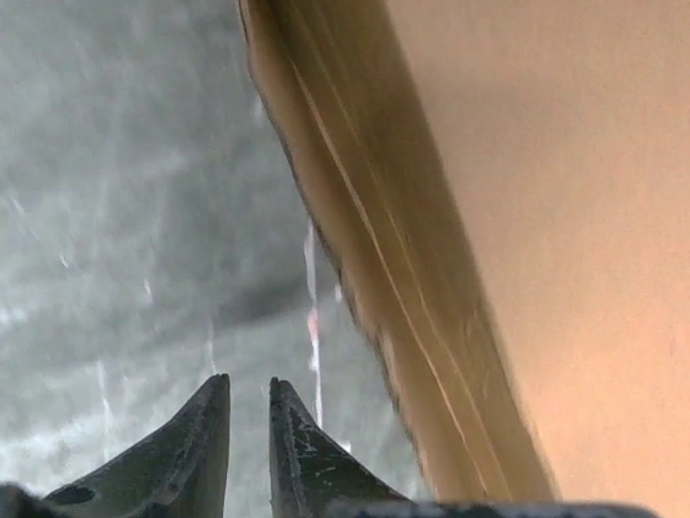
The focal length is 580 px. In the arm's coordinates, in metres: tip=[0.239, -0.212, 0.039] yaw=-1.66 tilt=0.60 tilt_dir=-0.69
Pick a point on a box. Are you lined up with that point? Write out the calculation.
Box: at (509, 143)
Going straight down, the gripper lands at: (218, 341)
Error right in the picture ≈ 0.054 m
Error up in the picture ≈ 0.061 m
Picture right, in the arm's axes = (cos(yaw), sin(yaw)) = (cos(-1.66), sin(-1.66)) = (-0.089, -0.996)
Picture up, in the arm's axes = (-sin(yaw), cos(yaw)) = (0.996, -0.089)
Move = error right · picture right + error up · picture up = 0.054 · (-0.089, -0.996) + 0.061 · (0.996, -0.089) = (0.056, -0.059) m
Target = tip + move = (0.239, -0.212) + (0.056, -0.059) = (0.295, -0.271) m
Length of the move = √(0.056² + (-0.059)²) = 0.081 m
Lined up (within 0.02 m)? 0.081 ≥ 0.02, so no
